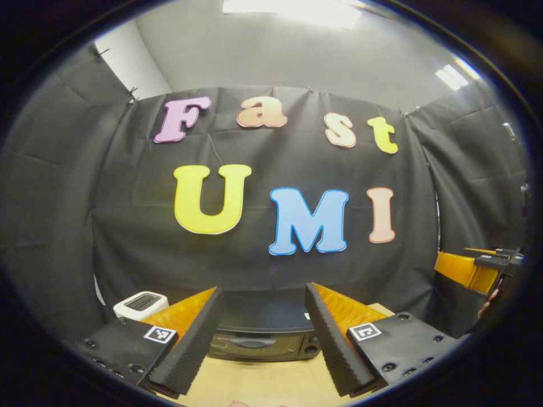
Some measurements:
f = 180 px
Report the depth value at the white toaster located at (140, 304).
I'd estimate 411 mm.
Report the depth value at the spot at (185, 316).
I'd estimate 86 mm.
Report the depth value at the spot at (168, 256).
I'd estimate 683 mm.
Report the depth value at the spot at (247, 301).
I'd estimate 540 mm.
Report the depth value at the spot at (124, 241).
I'd estimate 658 mm.
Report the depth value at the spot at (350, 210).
I'd estimate 805 mm.
